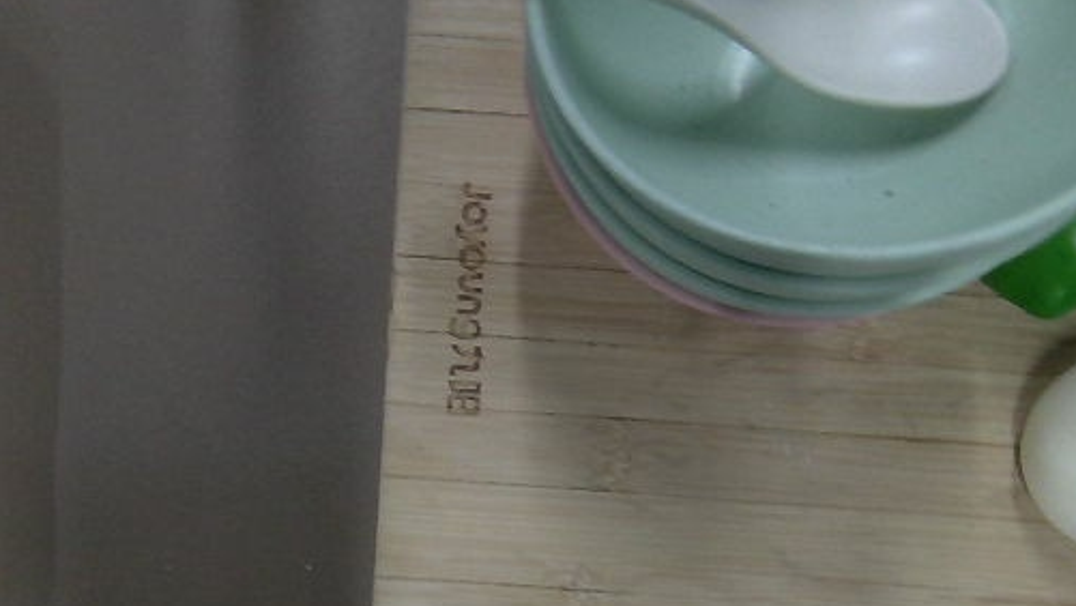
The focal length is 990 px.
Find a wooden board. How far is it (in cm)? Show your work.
Location: (692, 497)
Edges: (392, 329), (1052, 372)
Size in pixels = sqrt((1052 - 392)^2 + (372 - 329)^2) = 661 px
Actual size ≈ 19.7 cm
Depth = focal length * actual size / size in pixels = 990 * 19.7 / 661 = 29.5 cm
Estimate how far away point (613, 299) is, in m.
0.293
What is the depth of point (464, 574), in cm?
29.9
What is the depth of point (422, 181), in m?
0.304
